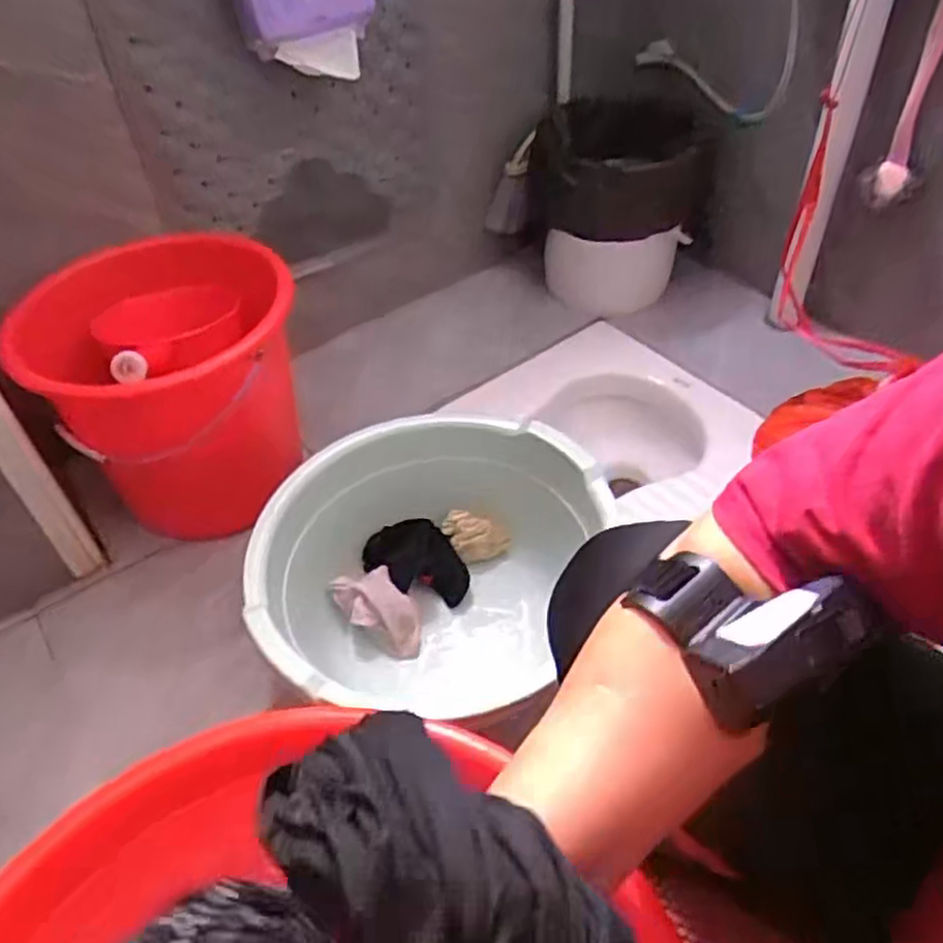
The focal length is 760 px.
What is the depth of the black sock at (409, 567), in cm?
90.1
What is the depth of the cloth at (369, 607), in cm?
86.0
